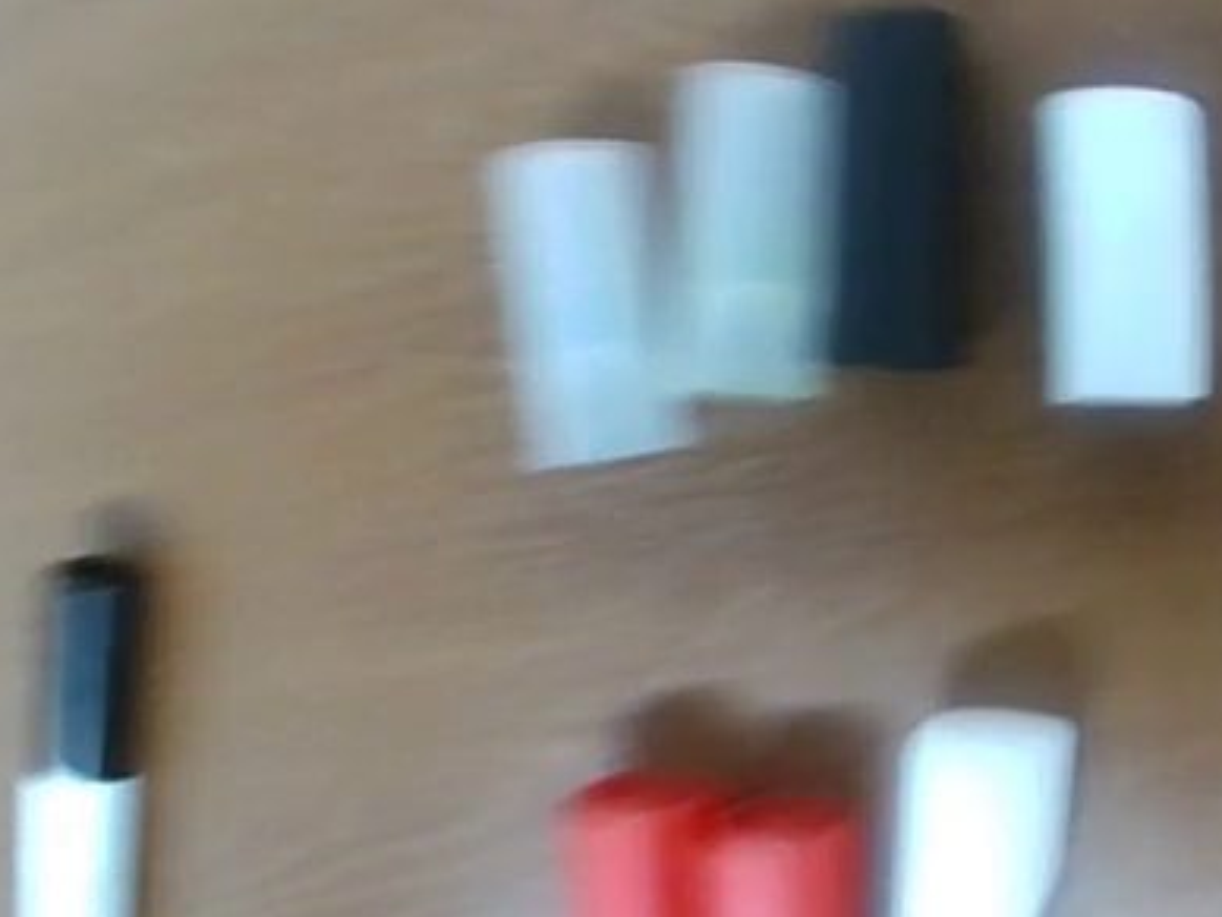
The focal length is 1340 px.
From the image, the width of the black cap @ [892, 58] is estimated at 1.3 cm.
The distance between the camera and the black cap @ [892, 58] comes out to 13.3 cm.
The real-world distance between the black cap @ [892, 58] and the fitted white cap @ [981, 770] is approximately 7.4 cm.
